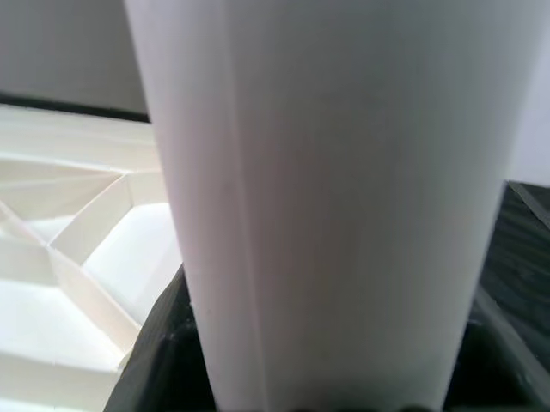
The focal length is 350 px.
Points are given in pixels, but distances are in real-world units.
[request] Quick check: how far is pixel <265, 287> from pixel <380, 236>? Roughly is fine.
[reply] Straight line: 2 cm.
[request] Tell me the distance between the camera and pixel <376, 242>. Roughly is fine.
[reply] Pixel <376, 242> sits about 5 cm away.
[request] What's the range from the camera to pixel <379, 129>? Roughly is fine.
[reply] That's 4 cm.
